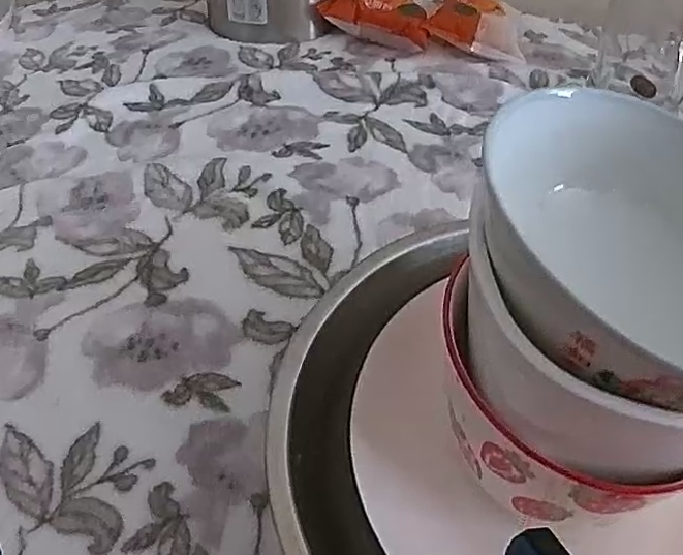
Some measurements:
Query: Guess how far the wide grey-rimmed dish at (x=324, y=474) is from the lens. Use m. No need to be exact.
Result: Approximately 0.20 meters.
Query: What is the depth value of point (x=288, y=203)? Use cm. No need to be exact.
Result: Approximately 38 centimeters.
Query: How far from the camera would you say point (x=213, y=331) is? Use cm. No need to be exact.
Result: Approximately 31 centimeters.
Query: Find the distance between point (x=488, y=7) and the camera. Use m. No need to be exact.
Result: Approximately 0.51 meters.
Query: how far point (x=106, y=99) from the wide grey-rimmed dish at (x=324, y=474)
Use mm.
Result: Approximately 369 millimeters.
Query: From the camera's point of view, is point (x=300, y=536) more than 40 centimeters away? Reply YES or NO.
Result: NO.
